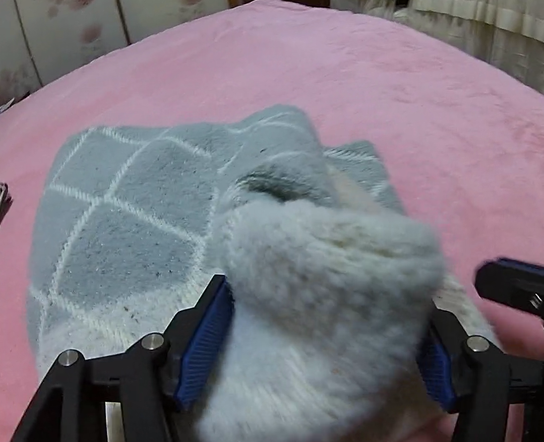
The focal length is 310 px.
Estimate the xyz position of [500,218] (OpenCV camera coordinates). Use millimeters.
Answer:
(165, 0, 182)

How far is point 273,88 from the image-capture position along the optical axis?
387 millimetres

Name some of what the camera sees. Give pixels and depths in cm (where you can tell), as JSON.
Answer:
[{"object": "fuzzy sweater", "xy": [121, 224]}, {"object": "pink bed", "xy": [490, 143], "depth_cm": 23.6}]

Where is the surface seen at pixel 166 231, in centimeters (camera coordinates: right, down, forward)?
(-5.4, 0.6, 15.3)

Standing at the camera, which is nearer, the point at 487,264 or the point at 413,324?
the point at 413,324

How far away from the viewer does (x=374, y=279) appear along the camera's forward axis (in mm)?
77

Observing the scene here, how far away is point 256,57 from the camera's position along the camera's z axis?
0.51m

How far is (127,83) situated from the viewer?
0.60 m

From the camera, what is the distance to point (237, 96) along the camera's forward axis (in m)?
0.39

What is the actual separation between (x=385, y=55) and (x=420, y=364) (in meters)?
0.46

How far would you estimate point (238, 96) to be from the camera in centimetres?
39.4

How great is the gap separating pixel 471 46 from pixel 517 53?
0.19 meters

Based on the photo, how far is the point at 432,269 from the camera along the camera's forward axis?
0.255ft

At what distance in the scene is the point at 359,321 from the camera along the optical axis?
3.17 inches

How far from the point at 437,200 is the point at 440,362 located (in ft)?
0.55

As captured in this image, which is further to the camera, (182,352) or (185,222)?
(185,222)

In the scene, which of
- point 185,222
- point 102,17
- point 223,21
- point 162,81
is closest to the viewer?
point 185,222
